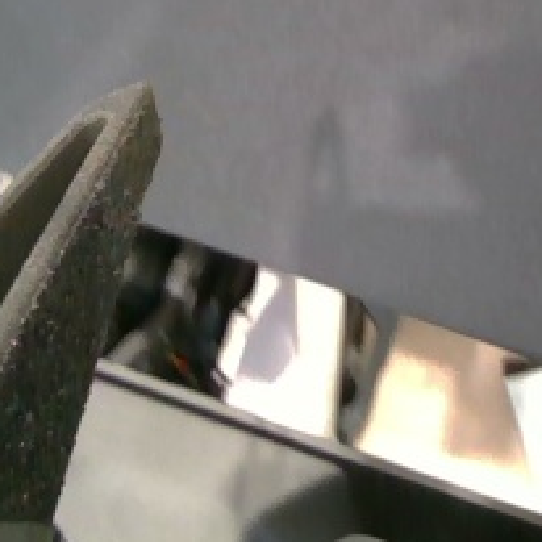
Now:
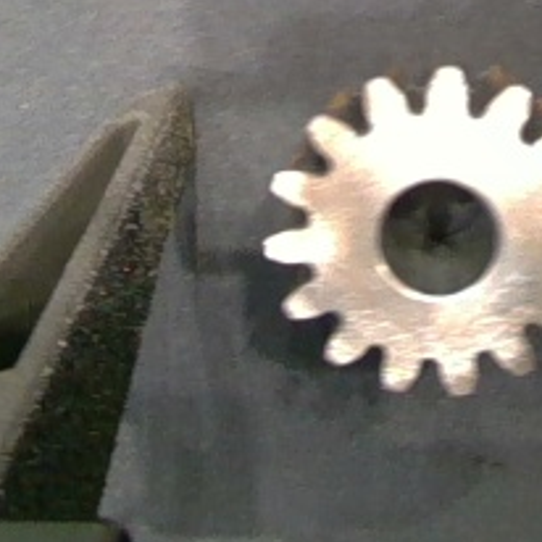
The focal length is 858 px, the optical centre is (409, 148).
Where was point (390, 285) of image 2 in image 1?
out of view
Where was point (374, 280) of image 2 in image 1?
out of view
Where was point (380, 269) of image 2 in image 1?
out of view
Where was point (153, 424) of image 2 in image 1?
out of view
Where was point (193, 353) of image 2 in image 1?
out of view
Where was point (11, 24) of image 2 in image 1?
out of view
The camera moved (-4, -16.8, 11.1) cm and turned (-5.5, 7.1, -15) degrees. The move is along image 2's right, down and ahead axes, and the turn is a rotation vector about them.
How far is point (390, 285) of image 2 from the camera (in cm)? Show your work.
Match in image 1: out of view, so can't triangulate
Estimated depth ≈ 10.5 cm
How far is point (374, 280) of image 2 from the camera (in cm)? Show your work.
Match in image 1: out of view, so can't triangulate
Estimated depth ≈ 10.5 cm
